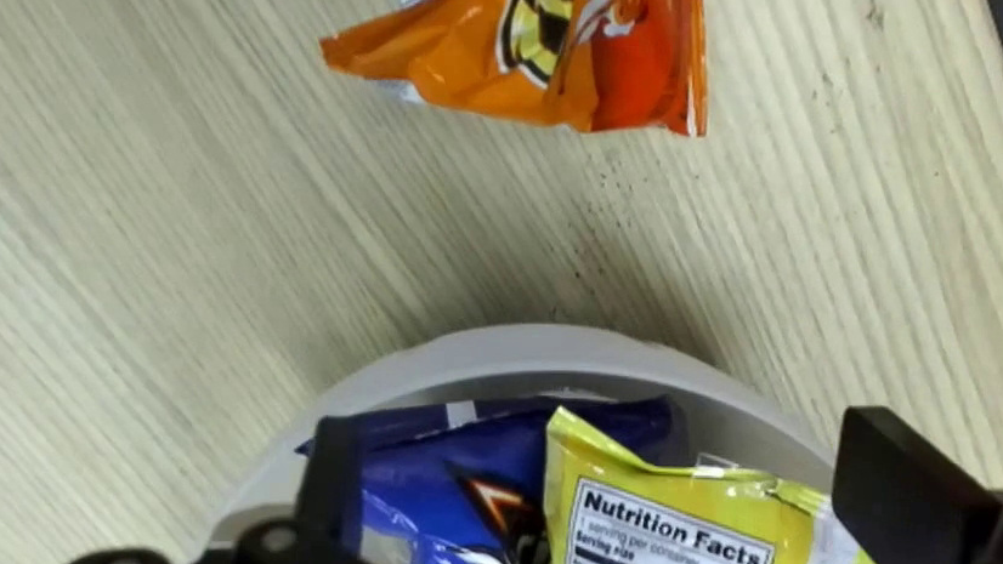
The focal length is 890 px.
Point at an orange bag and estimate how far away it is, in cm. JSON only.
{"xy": [547, 30], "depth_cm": 22.2}
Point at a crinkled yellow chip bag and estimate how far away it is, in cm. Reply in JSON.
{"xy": [697, 552], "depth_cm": 21.0}
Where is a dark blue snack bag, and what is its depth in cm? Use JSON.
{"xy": [454, 479], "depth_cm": 22.6}
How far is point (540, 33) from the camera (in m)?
0.22
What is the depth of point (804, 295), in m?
0.28
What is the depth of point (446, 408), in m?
0.23
